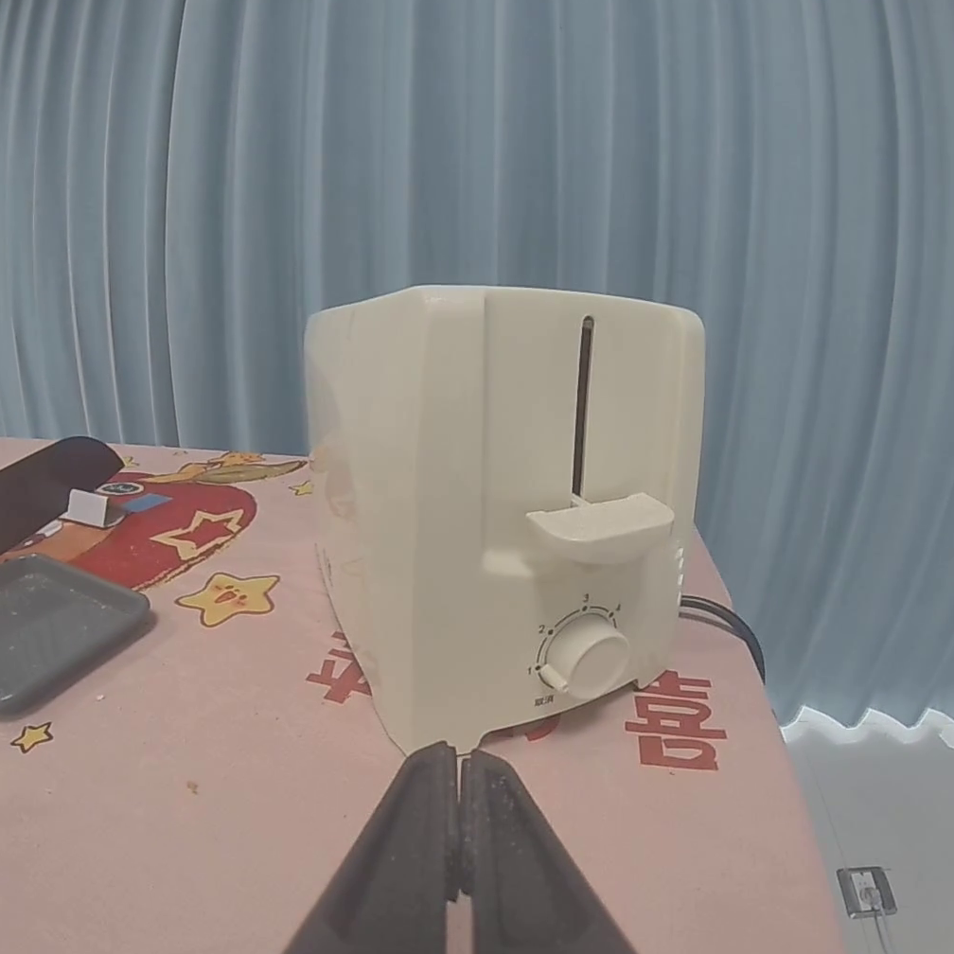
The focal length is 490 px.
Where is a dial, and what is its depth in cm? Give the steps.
Location: (587, 651)
Edge pixels: (570, 696), (605, 615)
Size in the image = sqrt((605 - 570)^2 + (696 - 615)^2) = 88 px
True size ≈ 3.0 cm
Distance from the camera = focal length * true size / size in the image = 490 * 3.0 / 88 = 16.7 cm
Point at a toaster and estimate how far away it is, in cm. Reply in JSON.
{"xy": [504, 439], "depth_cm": 13.9}
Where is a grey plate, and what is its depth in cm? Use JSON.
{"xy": [25, 626], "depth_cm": 21.5}
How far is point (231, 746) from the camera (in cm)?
16.8
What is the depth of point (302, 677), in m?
0.210
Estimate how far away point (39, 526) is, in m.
0.333
